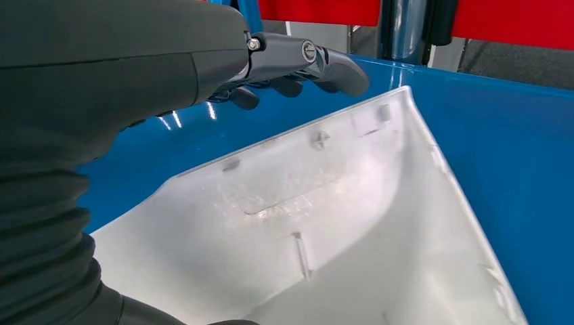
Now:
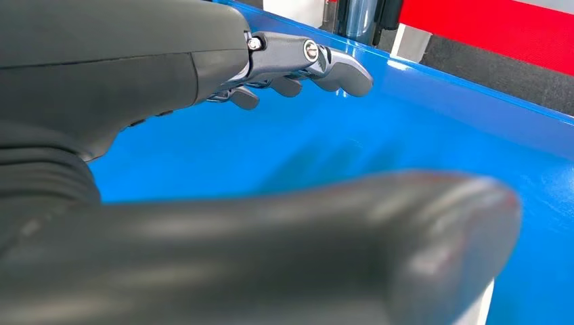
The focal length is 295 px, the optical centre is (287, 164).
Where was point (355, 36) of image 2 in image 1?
[401, 58]
